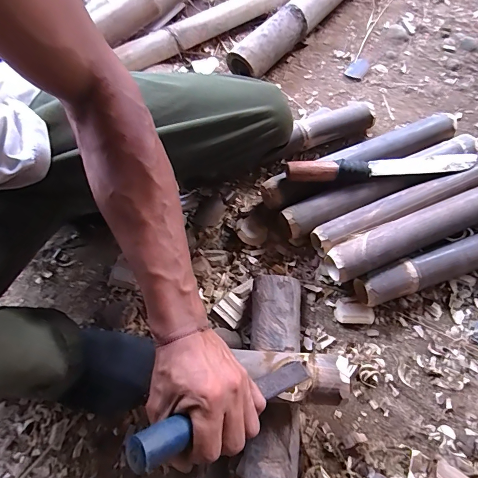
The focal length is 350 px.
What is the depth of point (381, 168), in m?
0.581
